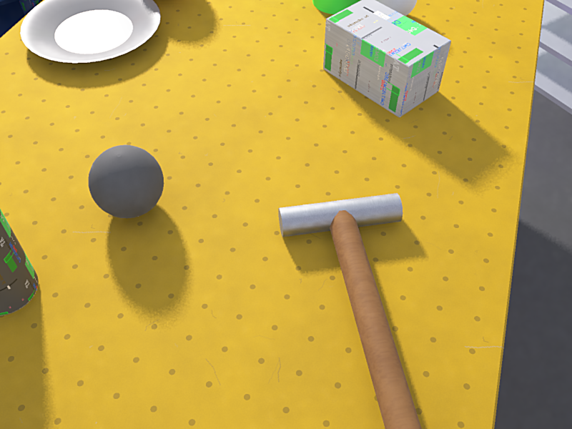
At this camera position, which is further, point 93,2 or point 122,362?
point 93,2

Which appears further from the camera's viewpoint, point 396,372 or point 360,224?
point 360,224

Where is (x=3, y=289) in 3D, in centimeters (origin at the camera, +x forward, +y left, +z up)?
(46.7, 22.1, -5.8)

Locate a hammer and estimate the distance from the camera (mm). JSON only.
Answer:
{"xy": [362, 291], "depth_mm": 479}

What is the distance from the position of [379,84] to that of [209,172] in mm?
210

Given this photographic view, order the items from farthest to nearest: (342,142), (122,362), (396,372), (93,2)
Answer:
(93,2) → (342,142) → (122,362) → (396,372)

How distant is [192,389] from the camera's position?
0.45 m

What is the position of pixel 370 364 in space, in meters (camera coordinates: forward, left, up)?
(0.446, -0.063, -0.112)

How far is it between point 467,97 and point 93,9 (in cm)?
49.0

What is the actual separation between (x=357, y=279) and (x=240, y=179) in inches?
6.78

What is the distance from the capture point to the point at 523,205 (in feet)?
5.01

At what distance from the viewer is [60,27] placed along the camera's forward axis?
0.76 metres

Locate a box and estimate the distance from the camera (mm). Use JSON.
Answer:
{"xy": [385, 55], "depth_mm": 618}

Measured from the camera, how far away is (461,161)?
2.002ft

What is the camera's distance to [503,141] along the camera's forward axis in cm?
62.9

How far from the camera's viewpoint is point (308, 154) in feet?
2.02

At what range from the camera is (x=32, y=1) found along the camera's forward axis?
1.97 meters

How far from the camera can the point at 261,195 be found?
579mm

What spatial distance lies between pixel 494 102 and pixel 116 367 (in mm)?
486
